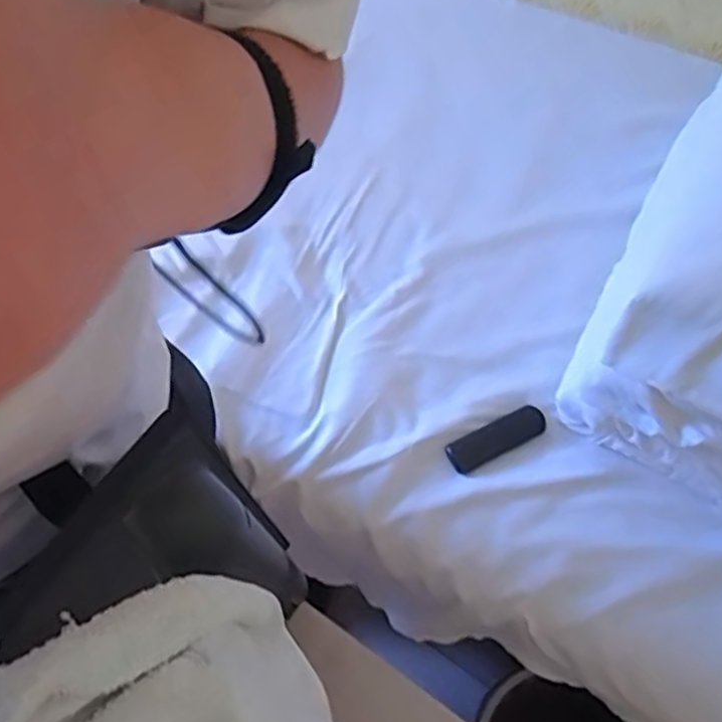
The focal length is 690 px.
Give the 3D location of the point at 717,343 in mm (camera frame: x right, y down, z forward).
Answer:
(355, -18, 680)

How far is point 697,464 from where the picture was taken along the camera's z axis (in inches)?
32.99

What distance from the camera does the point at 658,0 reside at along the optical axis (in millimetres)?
1145

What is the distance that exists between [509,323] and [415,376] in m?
0.182

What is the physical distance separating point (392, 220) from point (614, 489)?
0.514m

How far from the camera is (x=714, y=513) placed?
890mm

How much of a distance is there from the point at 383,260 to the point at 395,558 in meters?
0.433

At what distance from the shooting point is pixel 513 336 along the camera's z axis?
1047 millimetres

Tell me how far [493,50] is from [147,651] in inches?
48.00

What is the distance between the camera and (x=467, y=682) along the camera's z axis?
1235 millimetres

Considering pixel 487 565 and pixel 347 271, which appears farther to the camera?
pixel 347 271

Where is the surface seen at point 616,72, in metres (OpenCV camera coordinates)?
(0.449, -0.505, 1.171)

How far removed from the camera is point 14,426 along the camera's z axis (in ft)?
1.220

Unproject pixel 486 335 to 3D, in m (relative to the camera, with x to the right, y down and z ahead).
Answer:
(0.193, -0.040, 1.053)

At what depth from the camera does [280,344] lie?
102.3 cm

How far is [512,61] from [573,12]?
145 millimetres

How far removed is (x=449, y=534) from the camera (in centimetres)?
89.3

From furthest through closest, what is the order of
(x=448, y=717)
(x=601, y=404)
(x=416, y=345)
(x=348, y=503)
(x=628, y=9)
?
1. (x=628, y=9)
2. (x=416, y=345)
3. (x=348, y=503)
4. (x=601, y=404)
5. (x=448, y=717)

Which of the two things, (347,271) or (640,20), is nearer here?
(347,271)

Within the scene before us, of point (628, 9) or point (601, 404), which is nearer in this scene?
point (601, 404)

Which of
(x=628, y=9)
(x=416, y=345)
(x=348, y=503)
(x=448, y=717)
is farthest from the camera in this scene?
(x=628, y=9)

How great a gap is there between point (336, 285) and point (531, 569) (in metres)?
0.485

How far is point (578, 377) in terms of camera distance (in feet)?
2.823
